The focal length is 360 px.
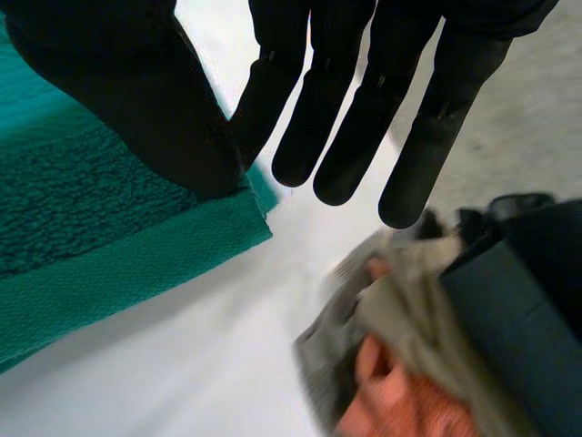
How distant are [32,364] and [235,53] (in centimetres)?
29.9

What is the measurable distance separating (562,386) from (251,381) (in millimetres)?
155

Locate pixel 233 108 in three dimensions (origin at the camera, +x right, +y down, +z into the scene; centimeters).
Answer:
(-4.7, -9.1, 30.6)

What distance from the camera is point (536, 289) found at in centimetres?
17.0

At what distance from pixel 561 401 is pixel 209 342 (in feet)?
0.563

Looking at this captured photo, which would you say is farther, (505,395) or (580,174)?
(580,174)

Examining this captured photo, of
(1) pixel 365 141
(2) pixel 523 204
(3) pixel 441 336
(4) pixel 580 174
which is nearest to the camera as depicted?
(1) pixel 365 141

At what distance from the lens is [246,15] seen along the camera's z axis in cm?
39.2

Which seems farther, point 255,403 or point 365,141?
point 255,403

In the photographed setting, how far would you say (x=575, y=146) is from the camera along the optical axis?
18.76 inches

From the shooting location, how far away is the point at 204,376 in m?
0.191

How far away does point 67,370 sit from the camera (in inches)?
5.84

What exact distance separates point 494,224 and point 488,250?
0.110ft

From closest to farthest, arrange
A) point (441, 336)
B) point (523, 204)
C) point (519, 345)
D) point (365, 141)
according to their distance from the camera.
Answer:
point (365, 141) < point (519, 345) < point (441, 336) < point (523, 204)

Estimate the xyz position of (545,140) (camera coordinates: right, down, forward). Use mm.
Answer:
(358, -104, 494)

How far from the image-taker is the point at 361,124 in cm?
13.0

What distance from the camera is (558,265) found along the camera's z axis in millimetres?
171

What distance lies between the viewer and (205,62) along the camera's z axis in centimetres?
30.2

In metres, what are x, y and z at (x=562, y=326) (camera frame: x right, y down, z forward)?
(0.127, 0.051, 0.164)

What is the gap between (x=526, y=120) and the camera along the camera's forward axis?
49.9cm

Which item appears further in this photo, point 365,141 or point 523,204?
point 523,204

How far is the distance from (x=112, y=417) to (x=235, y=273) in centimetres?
10.5

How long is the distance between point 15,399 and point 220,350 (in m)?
0.096
